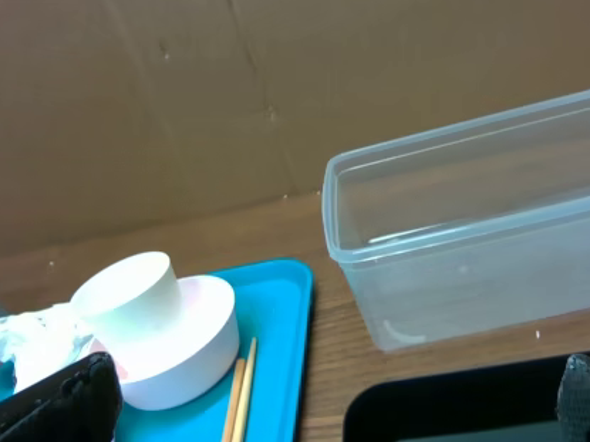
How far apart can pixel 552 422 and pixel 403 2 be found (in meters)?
0.45

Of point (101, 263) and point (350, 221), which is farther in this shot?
point (101, 263)

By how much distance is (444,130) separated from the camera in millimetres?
426

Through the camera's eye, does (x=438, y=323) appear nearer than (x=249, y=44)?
Yes

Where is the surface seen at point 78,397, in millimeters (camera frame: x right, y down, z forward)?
(-38, 31, 86)

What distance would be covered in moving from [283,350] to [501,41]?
424mm

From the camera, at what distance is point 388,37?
0.53 metres

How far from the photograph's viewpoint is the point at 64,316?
46.0 centimetres

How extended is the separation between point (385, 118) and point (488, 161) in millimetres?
177

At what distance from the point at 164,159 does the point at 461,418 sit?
52.7 cm

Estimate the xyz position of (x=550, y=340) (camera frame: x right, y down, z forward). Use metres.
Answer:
(0.176, 0.082, 0.303)

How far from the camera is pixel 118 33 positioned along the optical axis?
58.4cm

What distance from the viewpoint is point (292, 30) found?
54.8cm

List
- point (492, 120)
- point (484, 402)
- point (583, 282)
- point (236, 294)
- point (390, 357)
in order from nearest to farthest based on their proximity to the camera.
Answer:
point (484, 402)
point (583, 282)
point (390, 357)
point (492, 120)
point (236, 294)

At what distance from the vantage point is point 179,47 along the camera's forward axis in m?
0.58

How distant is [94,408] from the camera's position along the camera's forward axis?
9.1 cm

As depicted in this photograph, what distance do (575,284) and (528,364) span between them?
90 millimetres

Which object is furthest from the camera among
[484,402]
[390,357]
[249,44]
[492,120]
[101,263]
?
[101,263]

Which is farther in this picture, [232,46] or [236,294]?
[232,46]

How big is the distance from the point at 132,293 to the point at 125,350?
0.04 m

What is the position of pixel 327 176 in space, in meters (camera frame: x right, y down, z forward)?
(0.030, -0.039, 0.408)

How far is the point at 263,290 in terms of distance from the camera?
465 millimetres

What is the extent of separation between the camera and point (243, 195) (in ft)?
2.20
